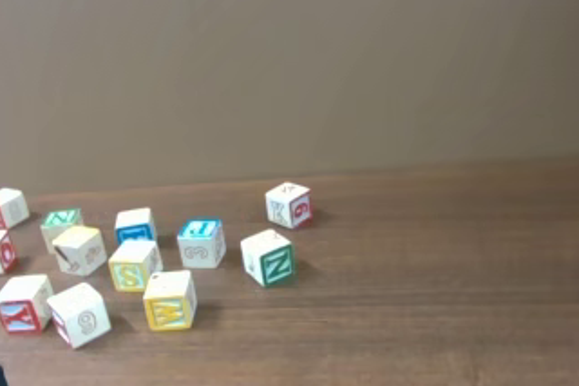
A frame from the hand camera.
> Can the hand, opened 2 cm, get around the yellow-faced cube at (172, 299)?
no
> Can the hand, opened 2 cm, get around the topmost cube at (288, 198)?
no
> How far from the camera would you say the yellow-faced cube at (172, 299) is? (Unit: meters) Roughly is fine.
0.41
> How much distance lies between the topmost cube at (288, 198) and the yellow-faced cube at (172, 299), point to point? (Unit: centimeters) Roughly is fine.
16
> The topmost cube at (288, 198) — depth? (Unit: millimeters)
526
